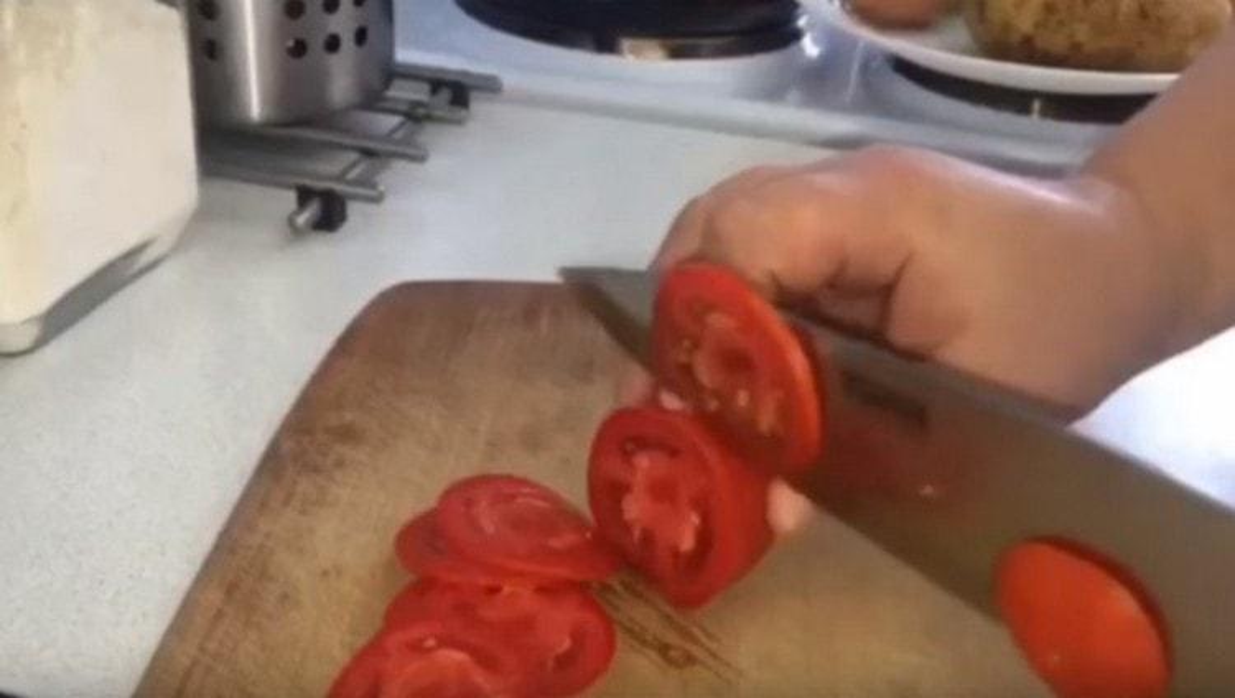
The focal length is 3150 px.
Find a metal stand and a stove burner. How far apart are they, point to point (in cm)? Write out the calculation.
Metal stand: at (366, 147), depth: about 128.5 cm
Stove burner: at (1028, 99), depth: about 137.5 cm
Offset across the image: about 28.3 cm
Depth offset = 137.5 - 128.5 = 9.0 cm
Distance = sqrt(offset across the image^2 + depth offset^2) = sqrt(28.3^2 + 9.0^2) = 29.7 cm
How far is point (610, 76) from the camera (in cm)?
140.5
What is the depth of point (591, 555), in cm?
101.7
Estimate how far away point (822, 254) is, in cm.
100.4
